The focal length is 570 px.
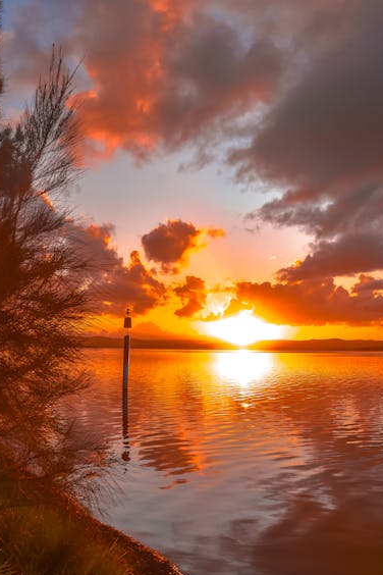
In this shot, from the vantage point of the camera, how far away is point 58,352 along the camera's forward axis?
8.31m

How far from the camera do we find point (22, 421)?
7823mm

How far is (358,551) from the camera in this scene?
10.9m

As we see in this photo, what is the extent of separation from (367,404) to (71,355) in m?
31.3

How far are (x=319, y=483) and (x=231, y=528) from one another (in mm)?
4549

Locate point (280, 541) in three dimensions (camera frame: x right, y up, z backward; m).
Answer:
(1.83, -5.21, -11.39)

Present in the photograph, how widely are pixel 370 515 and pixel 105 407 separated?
22.6m

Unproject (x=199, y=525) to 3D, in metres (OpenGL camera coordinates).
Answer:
(0.17, -5.30, -12.41)

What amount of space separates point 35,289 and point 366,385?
4917 centimetres

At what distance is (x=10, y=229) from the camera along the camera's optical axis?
8192mm

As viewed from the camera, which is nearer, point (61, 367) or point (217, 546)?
point (61, 367)

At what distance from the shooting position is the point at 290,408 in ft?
110

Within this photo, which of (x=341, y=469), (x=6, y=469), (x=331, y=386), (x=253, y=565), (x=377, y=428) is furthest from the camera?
(x=331, y=386)

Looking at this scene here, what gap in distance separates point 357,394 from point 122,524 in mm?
34508

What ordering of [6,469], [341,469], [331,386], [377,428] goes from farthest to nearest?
[331,386] > [377,428] > [341,469] > [6,469]

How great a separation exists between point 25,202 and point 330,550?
861cm

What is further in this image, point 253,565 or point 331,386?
point 331,386

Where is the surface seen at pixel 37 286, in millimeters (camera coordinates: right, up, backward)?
(-2250, 2, -8305)

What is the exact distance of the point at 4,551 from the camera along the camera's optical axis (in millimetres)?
6889

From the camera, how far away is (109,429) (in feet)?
83.4

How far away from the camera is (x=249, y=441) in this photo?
22.3 meters

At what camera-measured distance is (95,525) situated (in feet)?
35.4

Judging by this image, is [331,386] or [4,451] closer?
[4,451]
